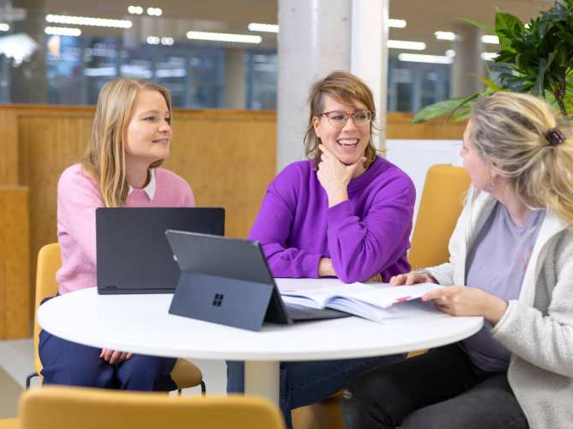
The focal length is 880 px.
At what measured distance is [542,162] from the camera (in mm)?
1821

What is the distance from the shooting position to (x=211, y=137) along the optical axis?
5.99 m

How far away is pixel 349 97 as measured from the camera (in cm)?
245

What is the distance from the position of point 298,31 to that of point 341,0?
25cm

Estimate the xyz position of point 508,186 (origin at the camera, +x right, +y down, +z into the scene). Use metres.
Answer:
(0.48, -0.06, 1.90)

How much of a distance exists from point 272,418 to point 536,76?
2.25 m

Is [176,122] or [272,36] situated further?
[272,36]

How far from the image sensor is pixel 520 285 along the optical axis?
6.23 ft

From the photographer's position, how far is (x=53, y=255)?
2.55 meters

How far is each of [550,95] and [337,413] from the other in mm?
1756

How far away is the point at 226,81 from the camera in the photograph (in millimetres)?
10476

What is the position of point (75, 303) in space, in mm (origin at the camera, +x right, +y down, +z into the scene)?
(-452, 192, 1908)

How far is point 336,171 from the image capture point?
2.40m

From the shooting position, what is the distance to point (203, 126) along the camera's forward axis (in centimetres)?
596

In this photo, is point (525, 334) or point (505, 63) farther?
point (505, 63)

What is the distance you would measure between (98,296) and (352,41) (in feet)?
8.18

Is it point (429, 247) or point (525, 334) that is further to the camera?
point (429, 247)

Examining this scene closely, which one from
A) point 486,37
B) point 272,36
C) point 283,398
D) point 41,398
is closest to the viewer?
point 41,398

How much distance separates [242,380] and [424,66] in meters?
7.91

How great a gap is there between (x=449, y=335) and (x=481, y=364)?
1.60 ft

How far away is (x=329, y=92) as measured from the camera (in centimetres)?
247

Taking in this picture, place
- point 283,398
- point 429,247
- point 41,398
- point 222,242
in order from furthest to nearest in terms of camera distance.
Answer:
point 429,247 → point 283,398 → point 222,242 → point 41,398

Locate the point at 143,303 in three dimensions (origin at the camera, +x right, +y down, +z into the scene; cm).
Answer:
(-31, 19, 190)
